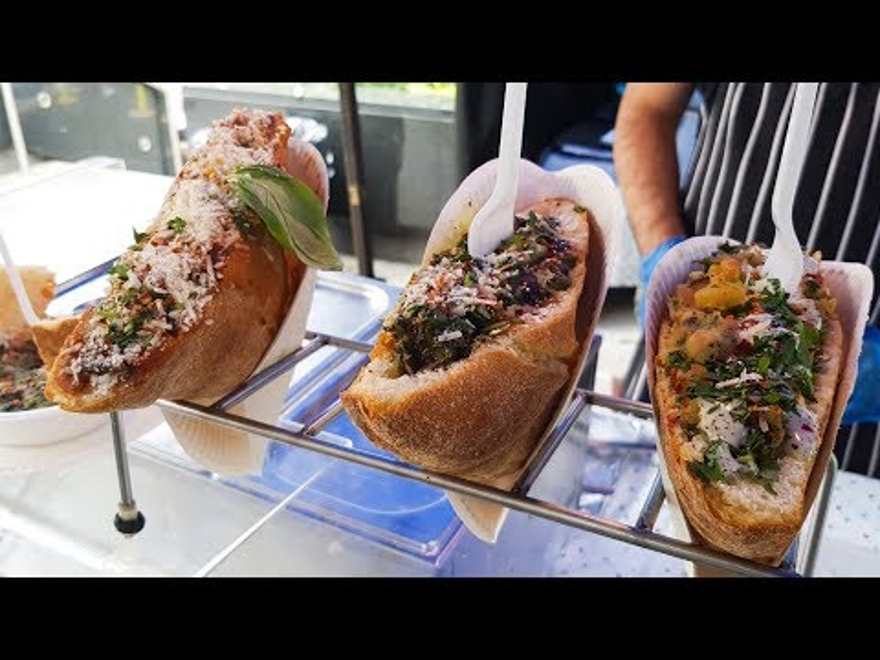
the spot at pixel (138,547)/the crusty baguette roll at pixel (748,407) farther from lens	the spot at pixel (138,547)
measured distance the crusty baguette roll at pixel (748,407) to the white paper wrapper at pixel (591,299)	100 mm
depth of the white paper wrapper at pixel (591,299)	561 mm
the spot at pixel (211,297) distance to camera	558 mm
the spot at pixel (695,314) camera depth	544 mm
the spot at pixel (182,241) distance to camera	571 mm
straight-line distance the spot at pixel (211,297) to the spot at pixel (695,314)	225 mm
